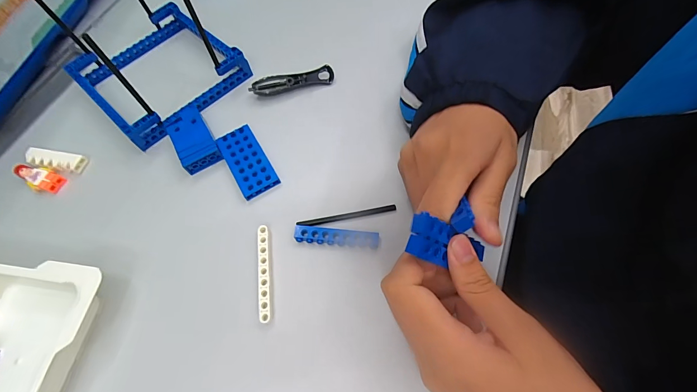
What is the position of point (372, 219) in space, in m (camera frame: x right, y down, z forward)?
(0.019, 0.019, 0.262)

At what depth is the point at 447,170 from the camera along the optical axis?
0.620ft

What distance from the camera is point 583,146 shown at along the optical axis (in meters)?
0.248

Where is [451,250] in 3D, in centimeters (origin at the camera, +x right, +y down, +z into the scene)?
(5.4, 2.8, 17.5)

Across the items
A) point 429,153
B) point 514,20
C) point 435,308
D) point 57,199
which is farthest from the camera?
point 57,199

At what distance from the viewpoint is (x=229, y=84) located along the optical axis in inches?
12.94

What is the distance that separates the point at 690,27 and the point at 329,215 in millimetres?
242

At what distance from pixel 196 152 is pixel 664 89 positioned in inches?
12.84

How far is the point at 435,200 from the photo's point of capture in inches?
7.30

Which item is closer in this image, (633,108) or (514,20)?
(633,108)

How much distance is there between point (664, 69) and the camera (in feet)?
0.633

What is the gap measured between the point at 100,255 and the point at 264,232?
0.137 metres

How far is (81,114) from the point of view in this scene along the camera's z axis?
0.346 m

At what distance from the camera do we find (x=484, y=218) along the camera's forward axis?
0.601 feet

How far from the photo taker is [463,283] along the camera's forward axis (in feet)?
0.564

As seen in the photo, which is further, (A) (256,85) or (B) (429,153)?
(A) (256,85)

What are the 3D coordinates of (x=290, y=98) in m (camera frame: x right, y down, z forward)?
(-0.056, -0.094, 0.324)

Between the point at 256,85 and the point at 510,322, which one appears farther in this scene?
the point at 256,85

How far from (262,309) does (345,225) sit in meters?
0.085

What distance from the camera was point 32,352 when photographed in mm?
235

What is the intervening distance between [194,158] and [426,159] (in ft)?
0.645

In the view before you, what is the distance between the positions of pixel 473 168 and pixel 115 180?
302mm

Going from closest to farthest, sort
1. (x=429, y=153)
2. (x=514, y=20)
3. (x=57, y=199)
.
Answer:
(x=429, y=153) < (x=514, y=20) < (x=57, y=199)
